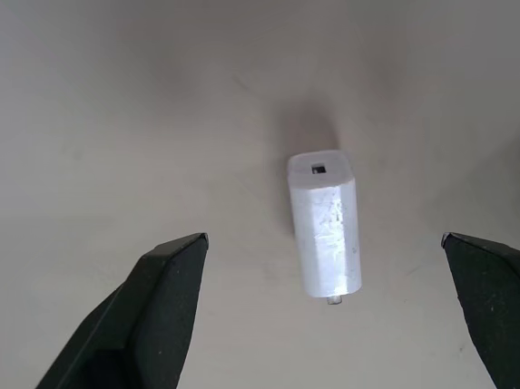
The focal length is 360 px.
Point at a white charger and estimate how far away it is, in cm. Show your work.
Pixel: (325, 224)
Endpoints: (295, 232), (358, 223)
Apparent size = sqrt((358 - 295)^2 + (232 - 223)^2) = 64 px
Real size: about 2.4 cm
Distance from the camera = focal length * real size / apparent size = 360 * 2.4 / 64 = 13.5 cm
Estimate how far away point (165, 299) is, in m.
0.070
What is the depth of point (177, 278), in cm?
7.7
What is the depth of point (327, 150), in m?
0.149
